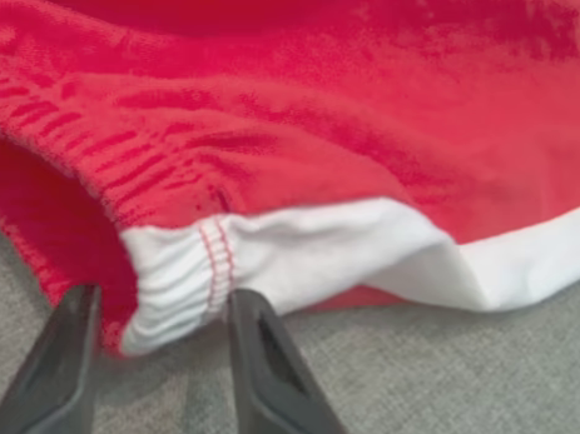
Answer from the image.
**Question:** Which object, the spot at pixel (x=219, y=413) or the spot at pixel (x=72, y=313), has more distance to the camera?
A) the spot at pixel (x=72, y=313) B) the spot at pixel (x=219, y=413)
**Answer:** B

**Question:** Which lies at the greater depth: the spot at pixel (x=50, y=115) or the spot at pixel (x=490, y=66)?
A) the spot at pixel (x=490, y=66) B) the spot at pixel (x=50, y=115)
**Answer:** A

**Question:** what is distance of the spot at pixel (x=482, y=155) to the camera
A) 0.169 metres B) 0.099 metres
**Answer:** A

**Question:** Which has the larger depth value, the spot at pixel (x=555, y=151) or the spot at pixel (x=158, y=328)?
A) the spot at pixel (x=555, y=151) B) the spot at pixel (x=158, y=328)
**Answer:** A

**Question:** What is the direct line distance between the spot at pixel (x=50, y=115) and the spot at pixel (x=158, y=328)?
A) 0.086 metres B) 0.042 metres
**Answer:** B

